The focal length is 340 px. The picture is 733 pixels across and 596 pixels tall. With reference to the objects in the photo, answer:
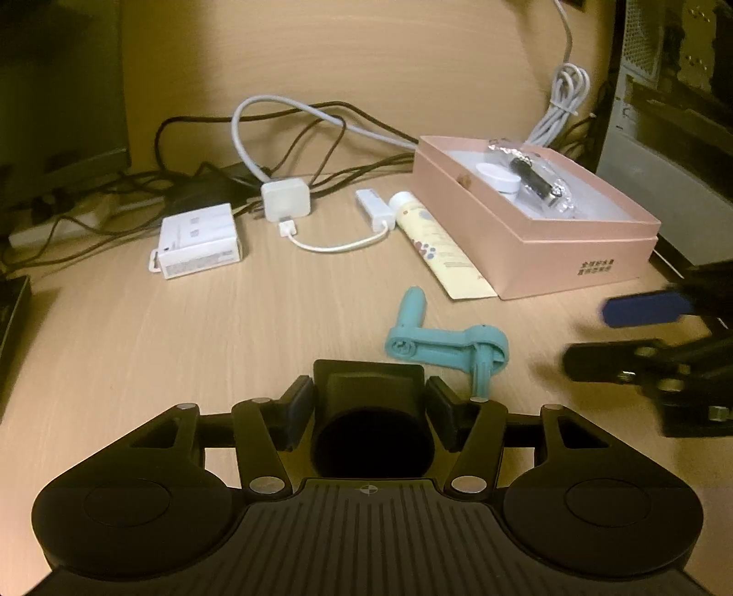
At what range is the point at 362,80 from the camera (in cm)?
33.6

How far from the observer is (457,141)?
1.143ft

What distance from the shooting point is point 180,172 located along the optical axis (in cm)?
35.6

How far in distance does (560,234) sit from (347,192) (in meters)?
0.237

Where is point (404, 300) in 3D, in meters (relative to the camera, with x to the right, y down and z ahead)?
(0.023, -0.002, 0.223)

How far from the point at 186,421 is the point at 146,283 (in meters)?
0.216

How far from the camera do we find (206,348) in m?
0.195

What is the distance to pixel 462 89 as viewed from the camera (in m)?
0.361

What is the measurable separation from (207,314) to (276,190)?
5.49 inches

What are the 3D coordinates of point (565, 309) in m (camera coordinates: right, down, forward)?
(0.155, 0.004, 0.239)

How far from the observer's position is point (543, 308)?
9.40 inches

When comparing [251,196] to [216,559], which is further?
[251,196]

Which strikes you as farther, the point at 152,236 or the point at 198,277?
the point at 152,236

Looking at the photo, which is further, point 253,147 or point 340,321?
point 253,147

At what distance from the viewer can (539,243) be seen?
21.2cm

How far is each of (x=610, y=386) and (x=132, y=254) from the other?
0.411m

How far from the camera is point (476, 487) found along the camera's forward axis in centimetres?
5.9

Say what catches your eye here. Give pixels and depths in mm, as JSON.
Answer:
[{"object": "white packet", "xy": [199, 241], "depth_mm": 243}, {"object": "white charger", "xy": [287, 200], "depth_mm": 305}, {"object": "open pink box", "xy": [568, 248], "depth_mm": 221}, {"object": "cream tube", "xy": [435, 243], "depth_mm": 262}, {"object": "white adapter", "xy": [374, 206], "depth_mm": 310}]
